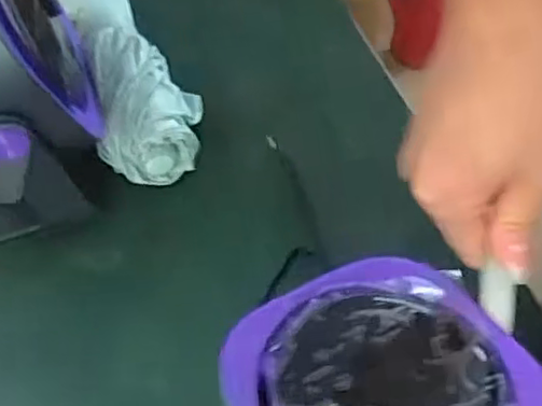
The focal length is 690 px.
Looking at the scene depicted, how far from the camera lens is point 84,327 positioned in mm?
488

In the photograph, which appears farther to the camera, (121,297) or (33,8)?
(121,297)

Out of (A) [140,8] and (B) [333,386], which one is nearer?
(B) [333,386]

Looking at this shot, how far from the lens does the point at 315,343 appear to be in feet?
1.115

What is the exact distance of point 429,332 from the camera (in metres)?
0.345

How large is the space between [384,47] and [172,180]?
3.773ft

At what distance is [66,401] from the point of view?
0.465m

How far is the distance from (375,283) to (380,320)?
0.029 meters

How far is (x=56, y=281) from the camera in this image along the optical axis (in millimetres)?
494

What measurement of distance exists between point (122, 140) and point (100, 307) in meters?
0.119

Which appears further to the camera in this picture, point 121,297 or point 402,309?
point 121,297

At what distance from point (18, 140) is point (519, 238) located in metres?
0.278

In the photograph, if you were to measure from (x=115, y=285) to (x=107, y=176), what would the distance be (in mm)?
80

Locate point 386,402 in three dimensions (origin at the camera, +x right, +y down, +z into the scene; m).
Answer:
(0.053, 0.091, 0.315)

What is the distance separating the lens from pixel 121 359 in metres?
0.483

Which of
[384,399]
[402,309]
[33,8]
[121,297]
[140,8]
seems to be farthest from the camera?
[140,8]

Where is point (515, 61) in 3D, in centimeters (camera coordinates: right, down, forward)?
(10.4, -6.0, 29.3)

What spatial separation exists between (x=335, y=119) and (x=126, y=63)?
0.549 ft

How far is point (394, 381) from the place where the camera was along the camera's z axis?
0.324 meters

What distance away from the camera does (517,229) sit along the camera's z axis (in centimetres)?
32.8

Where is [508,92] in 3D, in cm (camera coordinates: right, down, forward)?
(10.3, -4.8, 29.8)

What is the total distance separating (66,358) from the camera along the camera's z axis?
479 mm

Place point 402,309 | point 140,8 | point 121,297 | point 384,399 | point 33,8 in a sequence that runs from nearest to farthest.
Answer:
point 384,399
point 402,309
point 33,8
point 121,297
point 140,8
